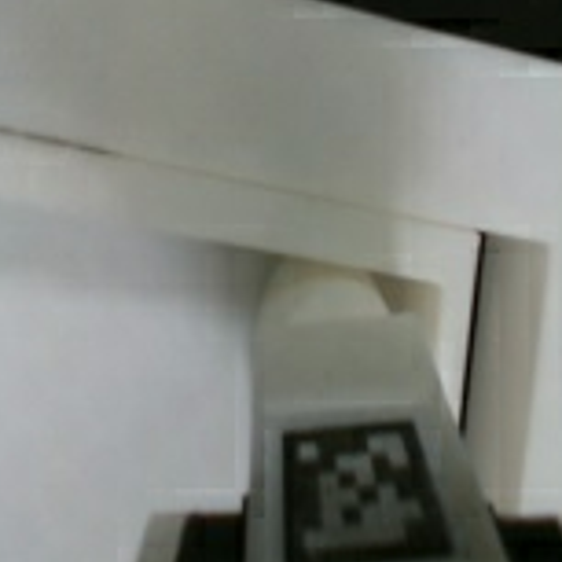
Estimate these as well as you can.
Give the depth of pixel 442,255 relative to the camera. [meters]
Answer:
0.112 meters
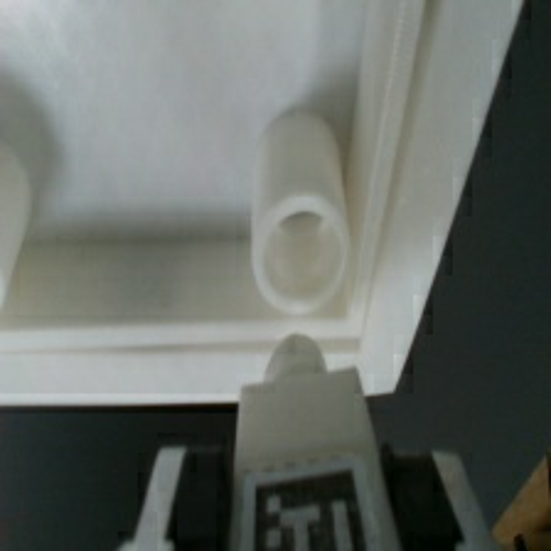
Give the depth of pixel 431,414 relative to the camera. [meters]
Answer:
0.232 meters
